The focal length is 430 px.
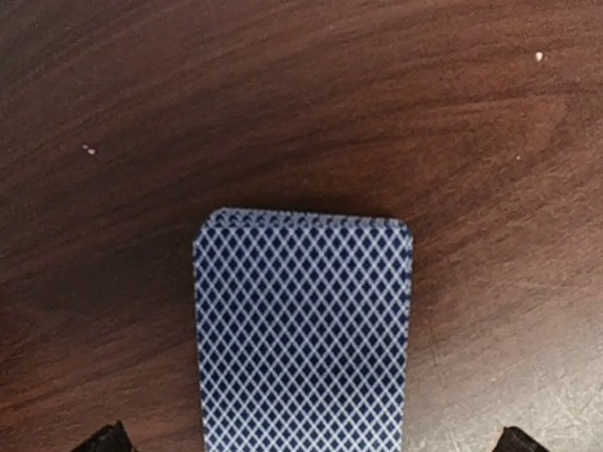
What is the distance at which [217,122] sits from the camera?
0.469 ft

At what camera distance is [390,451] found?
12.2cm

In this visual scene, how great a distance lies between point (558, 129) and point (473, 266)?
0.193 feet

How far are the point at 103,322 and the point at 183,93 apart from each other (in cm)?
8.8

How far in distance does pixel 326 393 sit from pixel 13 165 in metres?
0.148

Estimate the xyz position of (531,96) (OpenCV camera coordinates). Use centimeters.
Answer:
(8.1, -4.6, 13.4)

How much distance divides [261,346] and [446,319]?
61 millimetres

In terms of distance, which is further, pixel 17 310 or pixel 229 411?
pixel 17 310

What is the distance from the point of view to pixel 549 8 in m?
0.133

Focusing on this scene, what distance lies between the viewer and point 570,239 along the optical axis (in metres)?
0.133

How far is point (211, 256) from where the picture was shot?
0.414 feet

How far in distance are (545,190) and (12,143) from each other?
20.5cm

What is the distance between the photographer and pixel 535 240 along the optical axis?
13.4 centimetres

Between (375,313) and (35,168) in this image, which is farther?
(35,168)

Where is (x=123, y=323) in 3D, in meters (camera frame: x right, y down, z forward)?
(-0.065, 0.035, 0.146)

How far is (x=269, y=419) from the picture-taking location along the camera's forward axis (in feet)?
0.411

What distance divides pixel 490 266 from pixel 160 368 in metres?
0.120

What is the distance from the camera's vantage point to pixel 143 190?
0.145m

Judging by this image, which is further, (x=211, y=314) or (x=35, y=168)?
(x=35, y=168)

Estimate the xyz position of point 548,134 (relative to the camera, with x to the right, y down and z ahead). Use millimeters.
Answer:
(86, -32, 134)

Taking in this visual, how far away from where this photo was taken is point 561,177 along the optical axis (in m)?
0.133
